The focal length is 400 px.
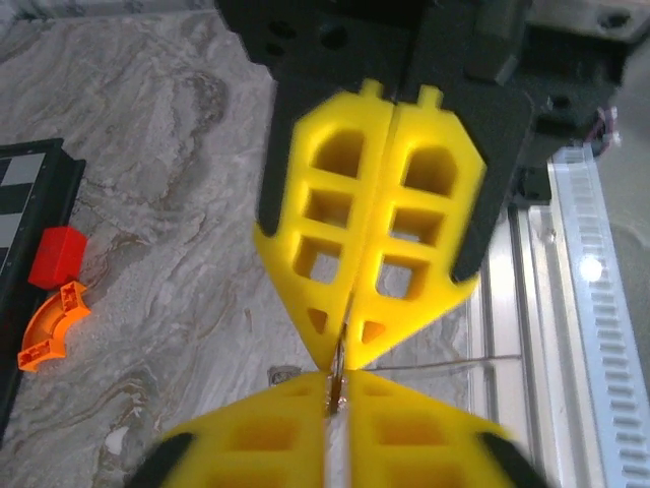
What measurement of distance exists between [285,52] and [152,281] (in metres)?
0.350

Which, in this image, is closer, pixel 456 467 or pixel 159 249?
pixel 456 467

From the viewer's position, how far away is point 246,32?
10.3cm

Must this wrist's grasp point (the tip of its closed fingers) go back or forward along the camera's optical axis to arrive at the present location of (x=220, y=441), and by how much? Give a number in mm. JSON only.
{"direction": "back", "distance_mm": 31}

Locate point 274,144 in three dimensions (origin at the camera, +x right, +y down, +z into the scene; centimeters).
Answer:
(-1.2, -2.1, 8.5)

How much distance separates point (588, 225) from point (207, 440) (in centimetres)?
40.6

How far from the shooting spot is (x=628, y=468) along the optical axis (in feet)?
0.928

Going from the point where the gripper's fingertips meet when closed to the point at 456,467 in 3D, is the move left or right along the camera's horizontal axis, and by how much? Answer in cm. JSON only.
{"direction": "right", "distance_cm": 1.7}

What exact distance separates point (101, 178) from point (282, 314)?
0.960 feet

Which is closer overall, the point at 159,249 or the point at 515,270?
the point at 515,270

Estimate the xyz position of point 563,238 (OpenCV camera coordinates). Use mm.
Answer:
(216, -6, 367)

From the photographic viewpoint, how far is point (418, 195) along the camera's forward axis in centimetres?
8.2

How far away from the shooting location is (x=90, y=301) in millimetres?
401

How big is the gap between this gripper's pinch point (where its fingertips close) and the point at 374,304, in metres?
0.024

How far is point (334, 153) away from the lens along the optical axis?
3.60 inches

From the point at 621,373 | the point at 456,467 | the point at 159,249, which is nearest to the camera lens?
the point at 456,467

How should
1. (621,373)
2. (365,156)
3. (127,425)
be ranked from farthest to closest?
1. (127,425)
2. (621,373)
3. (365,156)

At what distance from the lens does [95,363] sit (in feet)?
1.215

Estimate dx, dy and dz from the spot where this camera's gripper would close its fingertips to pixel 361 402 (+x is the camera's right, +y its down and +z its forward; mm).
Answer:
(4, -6, -19)

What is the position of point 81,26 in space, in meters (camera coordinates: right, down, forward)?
(-0.397, -0.348, 0.630)

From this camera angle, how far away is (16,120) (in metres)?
0.546

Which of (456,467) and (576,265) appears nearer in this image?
(456,467)

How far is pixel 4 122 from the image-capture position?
1.794 ft

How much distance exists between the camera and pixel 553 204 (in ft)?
1.258

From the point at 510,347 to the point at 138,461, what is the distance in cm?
32.3

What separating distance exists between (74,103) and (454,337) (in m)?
0.573

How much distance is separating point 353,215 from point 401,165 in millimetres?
14
